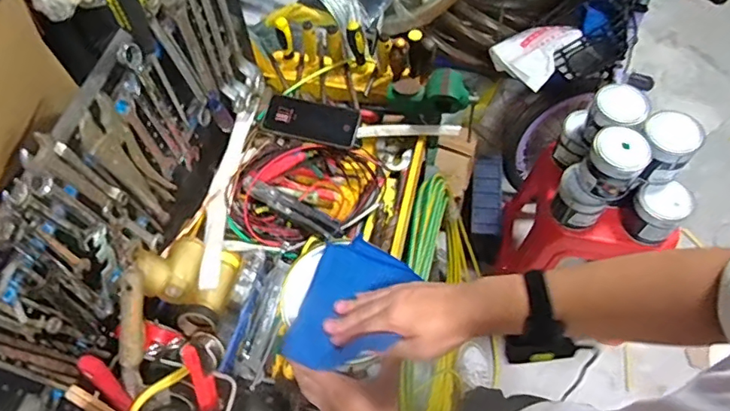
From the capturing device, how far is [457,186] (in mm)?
1456

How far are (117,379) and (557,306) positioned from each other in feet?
1.70

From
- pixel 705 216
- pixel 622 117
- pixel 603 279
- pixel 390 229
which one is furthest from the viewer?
pixel 705 216

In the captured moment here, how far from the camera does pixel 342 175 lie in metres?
0.93

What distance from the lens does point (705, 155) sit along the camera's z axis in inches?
61.07

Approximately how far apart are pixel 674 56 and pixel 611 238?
3.540 ft

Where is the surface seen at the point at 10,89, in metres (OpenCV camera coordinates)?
(-0.442, -0.144, 0.647)

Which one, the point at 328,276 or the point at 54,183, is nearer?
the point at 54,183

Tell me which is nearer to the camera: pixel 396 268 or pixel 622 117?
pixel 396 268

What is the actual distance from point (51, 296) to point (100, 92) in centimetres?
21.5

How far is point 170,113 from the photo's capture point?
2.264ft

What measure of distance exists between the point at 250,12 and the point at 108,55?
3.137 feet

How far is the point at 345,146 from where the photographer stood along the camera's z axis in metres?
0.89

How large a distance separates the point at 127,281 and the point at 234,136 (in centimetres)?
36.8

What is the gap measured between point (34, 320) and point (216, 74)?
0.43m

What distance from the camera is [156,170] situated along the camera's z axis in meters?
0.68

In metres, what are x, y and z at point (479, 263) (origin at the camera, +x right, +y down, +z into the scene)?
(0.335, 0.170, 1.515)

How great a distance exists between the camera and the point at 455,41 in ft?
5.34

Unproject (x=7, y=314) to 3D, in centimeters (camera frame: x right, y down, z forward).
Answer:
(-32.8, 10.0, 47.5)

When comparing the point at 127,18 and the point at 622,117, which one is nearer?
the point at 127,18

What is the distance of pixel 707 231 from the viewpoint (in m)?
1.50

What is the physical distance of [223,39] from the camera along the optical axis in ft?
2.61

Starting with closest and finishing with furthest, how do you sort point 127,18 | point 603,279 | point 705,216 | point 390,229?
1. point 603,279
2. point 127,18
3. point 390,229
4. point 705,216
